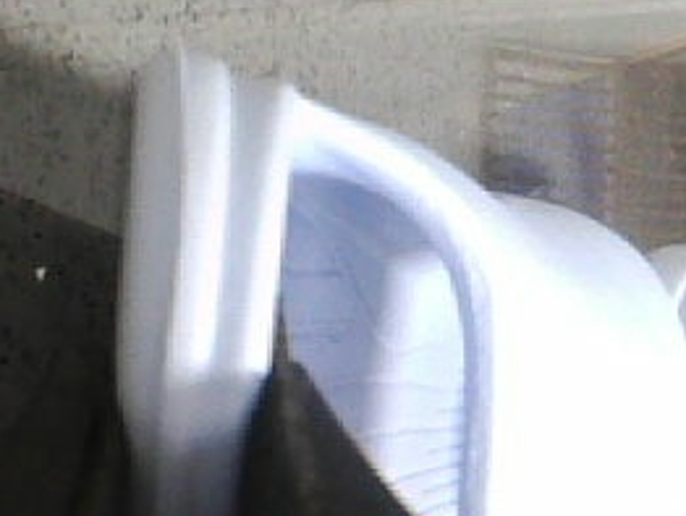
<question>Depth reading at the spot at pixel (430, 252)?</question>
<answer>In camera coordinates, the spot at pixel (430, 252) has a depth of 199 mm.</answer>
<question>Depth reading at the spot at pixel (538, 449)?</question>
<answer>In camera coordinates, the spot at pixel (538, 449) has a depth of 188 mm.</answer>
<question>Depth reading at the spot at pixel (286, 365)?</question>
<answer>In camera coordinates, the spot at pixel (286, 365) has a depth of 115 mm.</answer>
<question>Depth reading at the spot at pixel (545, 278)?</question>
<answer>In camera coordinates, the spot at pixel (545, 278) has a depth of 189 mm.</answer>
<question>Depth reading at the spot at pixel (315, 98)?</question>
<answer>In camera coordinates, the spot at pixel (315, 98) has a depth of 311 mm.</answer>
<question>Depth reading at the spot at pixel (77, 354)?</question>
<answer>In camera coordinates, the spot at pixel (77, 354) has a depth of 123 mm.</answer>
<question>From this vantage point, how far off is the spot at pixel (121, 95)?</question>
<answer>The range from the camera to the spot at pixel (121, 95) is 224 mm.</answer>
